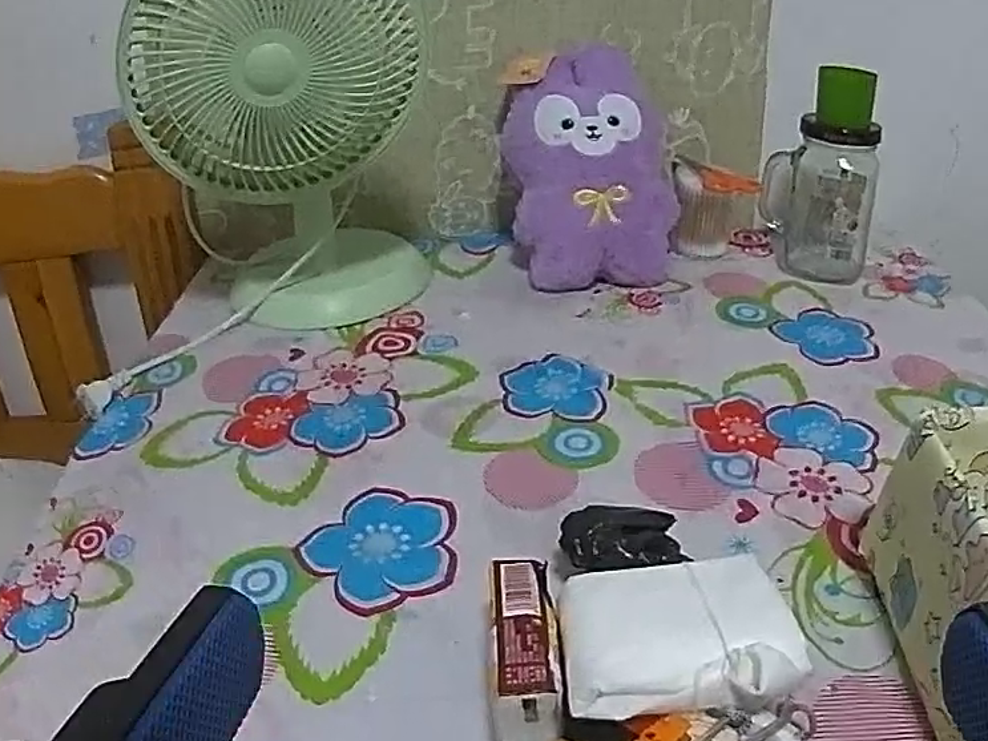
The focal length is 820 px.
Query: What depth would a depth sensor at the camera report for the green fan?
Result: 462 mm.
Query: Quick check: how far is the purple plush at pixel [585, 129] from the green fan at pixel [274, 28]?
Result: 279 mm.
Query: Would the purple plush go between two walls 80 mm apart? Answer yes or no.
Result: No.
